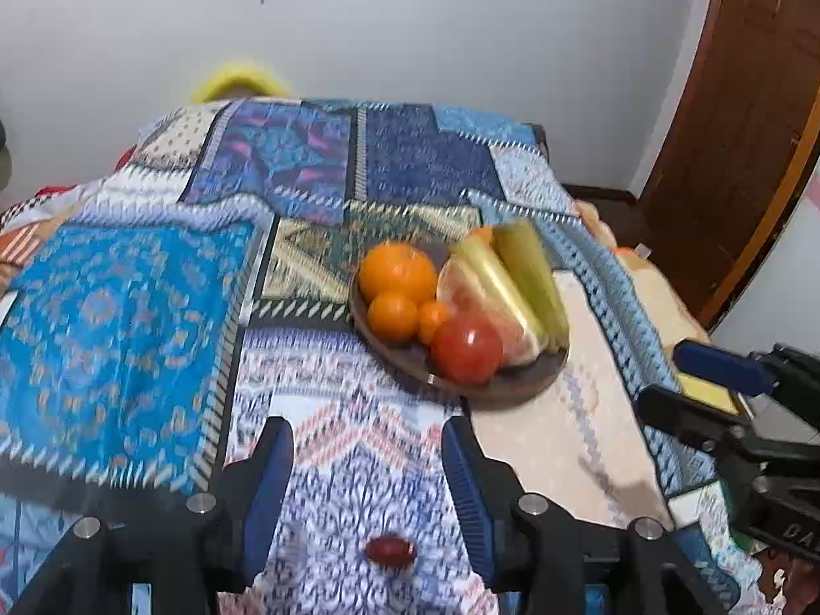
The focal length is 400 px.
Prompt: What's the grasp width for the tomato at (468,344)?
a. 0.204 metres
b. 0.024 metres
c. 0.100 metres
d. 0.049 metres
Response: d

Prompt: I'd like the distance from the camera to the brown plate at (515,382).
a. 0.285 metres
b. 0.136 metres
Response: a

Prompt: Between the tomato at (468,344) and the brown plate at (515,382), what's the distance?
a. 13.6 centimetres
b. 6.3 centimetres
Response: b

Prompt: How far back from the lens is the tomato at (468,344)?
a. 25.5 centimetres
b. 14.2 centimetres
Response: a

